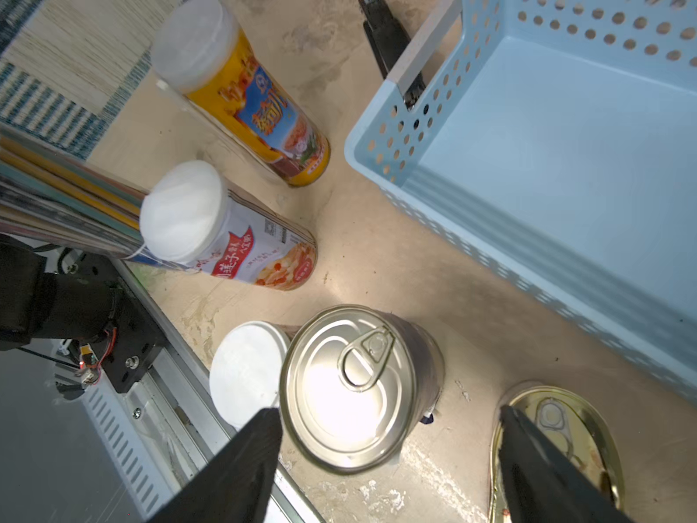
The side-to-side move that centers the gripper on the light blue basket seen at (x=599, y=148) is 17.0 centimeters right.
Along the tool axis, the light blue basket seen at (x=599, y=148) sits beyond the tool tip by 19.2 centimeters.
